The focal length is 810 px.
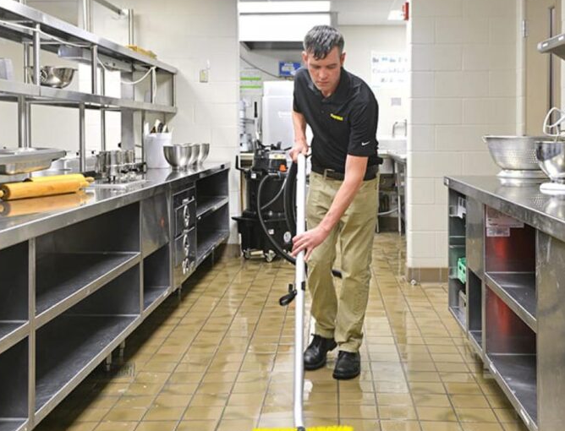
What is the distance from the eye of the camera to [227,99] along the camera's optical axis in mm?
7772

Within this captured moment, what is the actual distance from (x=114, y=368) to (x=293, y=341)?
1.04 metres

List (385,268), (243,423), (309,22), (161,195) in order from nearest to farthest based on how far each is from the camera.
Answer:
(243,423) → (161,195) → (385,268) → (309,22)

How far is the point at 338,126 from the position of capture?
3629mm

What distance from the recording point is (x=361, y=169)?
3.38m

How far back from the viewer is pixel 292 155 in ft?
11.1

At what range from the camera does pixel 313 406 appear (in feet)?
11.0

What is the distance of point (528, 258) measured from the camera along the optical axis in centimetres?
349

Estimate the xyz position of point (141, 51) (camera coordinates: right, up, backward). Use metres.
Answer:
(-1.18, 1.38, -6.72)

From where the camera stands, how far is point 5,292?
253cm

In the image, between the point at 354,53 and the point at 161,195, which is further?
the point at 354,53

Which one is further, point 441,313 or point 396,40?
point 396,40

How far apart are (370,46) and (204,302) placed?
6.00 m

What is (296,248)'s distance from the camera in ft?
9.65

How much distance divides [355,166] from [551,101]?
2.61 m

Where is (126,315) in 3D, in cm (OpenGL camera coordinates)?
(-79, -51, -405)

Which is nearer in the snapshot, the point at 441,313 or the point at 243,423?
the point at 243,423

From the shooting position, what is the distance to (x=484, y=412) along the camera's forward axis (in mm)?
3266

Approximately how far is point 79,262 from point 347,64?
7158mm

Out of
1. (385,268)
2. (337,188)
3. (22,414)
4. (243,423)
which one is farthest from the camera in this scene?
(385,268)

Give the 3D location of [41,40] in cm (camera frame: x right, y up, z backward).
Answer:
(-141, 103, -468)

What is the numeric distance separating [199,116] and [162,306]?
9.56 ft

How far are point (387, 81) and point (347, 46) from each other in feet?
2.30
